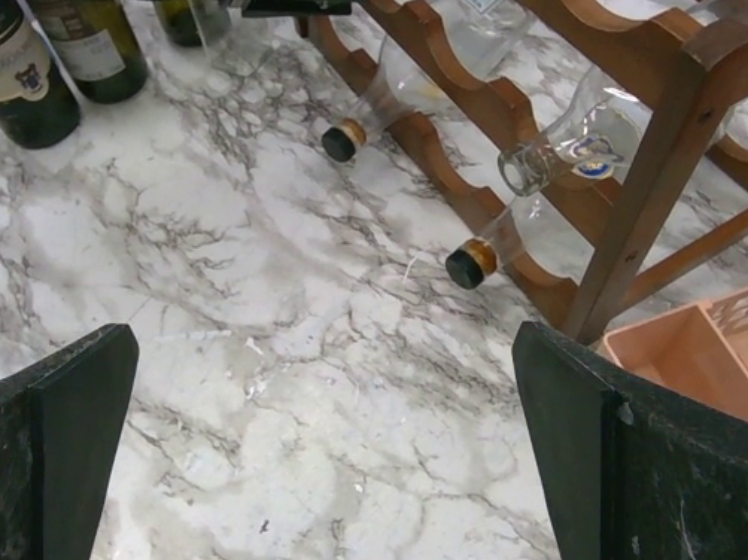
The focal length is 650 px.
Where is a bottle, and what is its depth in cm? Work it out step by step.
Pixel: (79, 15)
Edges: (55, 49), (122, 11)
Size in pixels = √((122 − 55)² + (49 − 11)²) = 77 px
True size ≈ 6.8 cm
Depth = focal length × true size / size in pixels = 650 × 6.8 / 77 = 57.4 cm
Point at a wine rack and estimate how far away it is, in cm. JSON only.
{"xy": [690, 64], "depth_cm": 24.0}
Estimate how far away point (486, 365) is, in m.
0.458
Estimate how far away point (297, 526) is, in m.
0.412
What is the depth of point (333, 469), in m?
0.429
